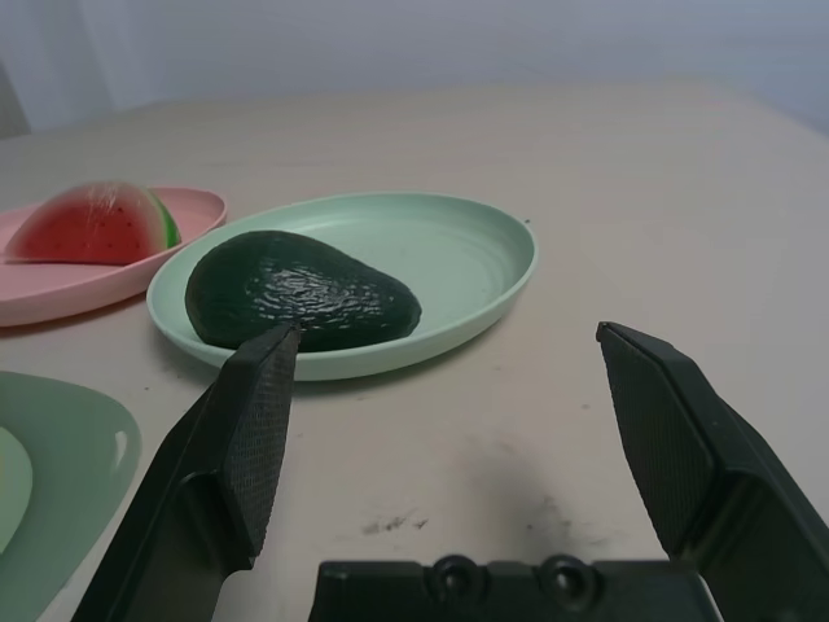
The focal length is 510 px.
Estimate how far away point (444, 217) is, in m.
0.337
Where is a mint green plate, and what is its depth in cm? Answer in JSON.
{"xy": [461, 253], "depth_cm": 30.7}
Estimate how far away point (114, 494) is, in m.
0.171
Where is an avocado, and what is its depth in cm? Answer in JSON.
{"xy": [266, 279], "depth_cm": 20.8}
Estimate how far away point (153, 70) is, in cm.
92.3
